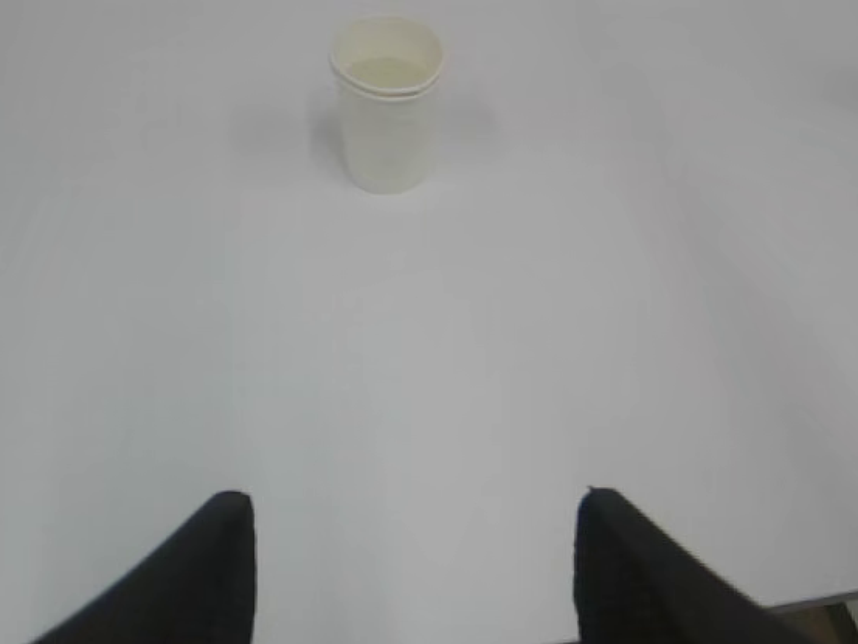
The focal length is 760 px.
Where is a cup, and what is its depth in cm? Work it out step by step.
Position in the image: (387, 61)
Edge pixels: (339, 105), (433, 105)
Size in the image = 433 − 339 = 94 px
Actual size ≈ 5.7 cm
Distance from the camera = focal length × actual size ÷ size in the image = 760 × 5.7 ÷ 94 = 46.1 cm
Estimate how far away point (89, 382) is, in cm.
41.3
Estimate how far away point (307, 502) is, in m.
0.378
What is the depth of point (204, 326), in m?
0.436
